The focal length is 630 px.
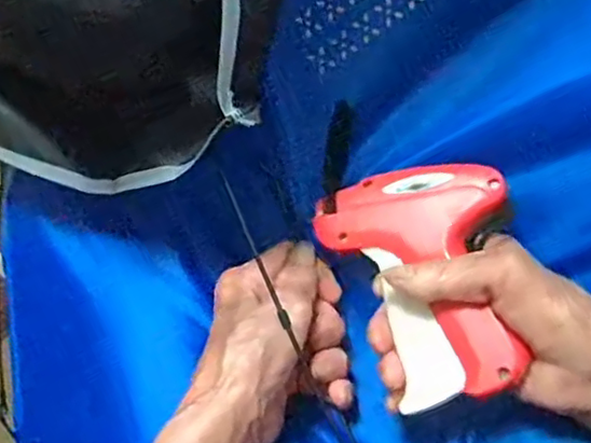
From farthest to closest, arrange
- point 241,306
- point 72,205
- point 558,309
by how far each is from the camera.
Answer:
point 72,205 > point 241,306 > point 558,309

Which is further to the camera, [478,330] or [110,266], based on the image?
[110,266]

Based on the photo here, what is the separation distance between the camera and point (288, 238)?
1.177 feet

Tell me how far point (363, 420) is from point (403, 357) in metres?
0.054

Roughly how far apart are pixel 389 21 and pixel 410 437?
0.768 feet

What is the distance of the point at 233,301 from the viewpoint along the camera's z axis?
1.055 ft

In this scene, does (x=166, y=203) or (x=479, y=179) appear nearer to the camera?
(x=479, y=179)

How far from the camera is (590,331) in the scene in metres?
0.270

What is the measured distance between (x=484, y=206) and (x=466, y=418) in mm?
111

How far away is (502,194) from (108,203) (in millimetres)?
225

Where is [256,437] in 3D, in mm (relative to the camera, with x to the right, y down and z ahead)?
(-18, 100, 293)

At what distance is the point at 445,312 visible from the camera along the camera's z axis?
0.302 meters

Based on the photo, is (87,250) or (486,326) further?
(87,250)

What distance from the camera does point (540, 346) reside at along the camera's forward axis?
0.916ft

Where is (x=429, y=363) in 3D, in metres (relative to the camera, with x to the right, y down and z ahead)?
(0.064, 0.068, 0.302)

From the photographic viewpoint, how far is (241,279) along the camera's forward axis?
33.1 cm

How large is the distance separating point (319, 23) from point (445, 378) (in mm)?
213

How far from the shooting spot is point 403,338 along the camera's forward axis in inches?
12.21

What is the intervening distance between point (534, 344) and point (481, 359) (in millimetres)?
25

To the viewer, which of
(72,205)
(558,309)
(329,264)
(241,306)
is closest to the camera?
(558,309)

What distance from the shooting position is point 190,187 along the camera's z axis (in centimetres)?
36.9

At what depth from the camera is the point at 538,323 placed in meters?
0.277

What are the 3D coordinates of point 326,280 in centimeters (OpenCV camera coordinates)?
(1.7, 3.3, 35.7)
